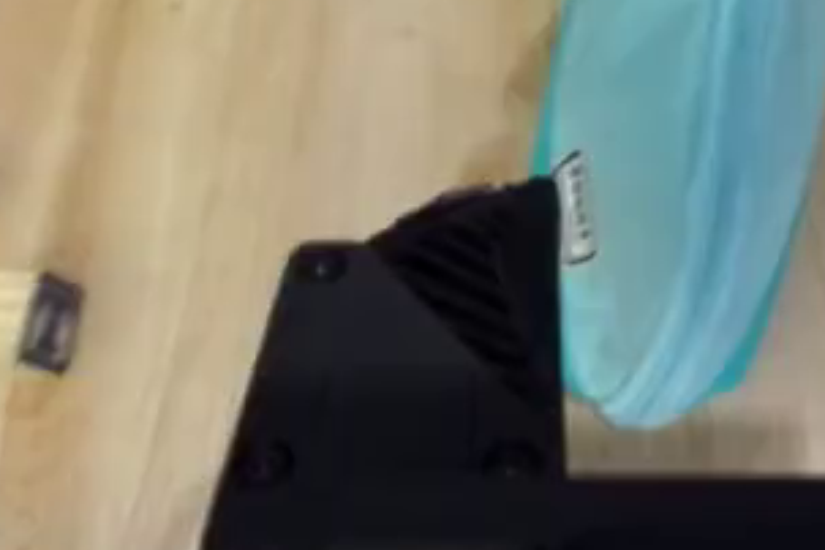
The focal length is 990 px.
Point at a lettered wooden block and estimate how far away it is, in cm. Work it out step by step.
Position in the image: (6, 314)
Opposite edges: (0, 367), (7, 272)
Apparent span = √((7 − 0)² + (367 − 272)²) = 95 px
Real span ≈ 2.9 cm
Depth = focal length × real span / apparent span = 990 × 2.9 / 95 = 30.2 cm
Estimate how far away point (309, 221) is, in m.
0.343
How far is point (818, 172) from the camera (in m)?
0.342
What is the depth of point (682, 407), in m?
0.275
